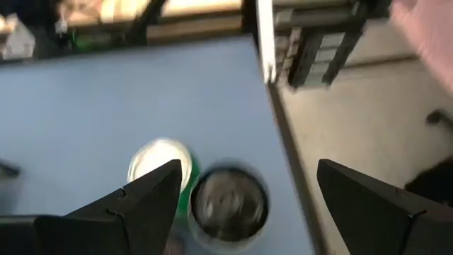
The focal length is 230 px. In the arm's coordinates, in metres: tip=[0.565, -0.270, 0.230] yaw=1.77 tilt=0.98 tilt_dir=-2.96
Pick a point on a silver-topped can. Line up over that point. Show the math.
Silver-topped can: at (228, 203)
Spot straight below the gripper: (242, 205)
Offset right in the picture ≈ -0.010 m
Offset up in the picture ≈ 0.001 m
Picture right, in the arm's axes = (cos(yaw), sin(yaw)) = (cos(1.77), sin(1.77)) = (-0.198, 0.980)
Picture up, in the arm's axes = (-sin(yaw), cos(yaw)) = (-0.980, -0.198)
Move = offset right × picture right + offset up × picture up = -0.010 × (-0.198, 0.980) + 0.001 × (-0.980, -0.198) = (0.001, -0.010) m
Target = tip + move = (0.565, -0.270) + (0.001, -0.010) = (0.566, -0.280) m
Length of the move = √(0.001² + (-0.010)²) = 0.010 m
Lined up already (within 0.02 m)? 0.010 < 0.02, so yes
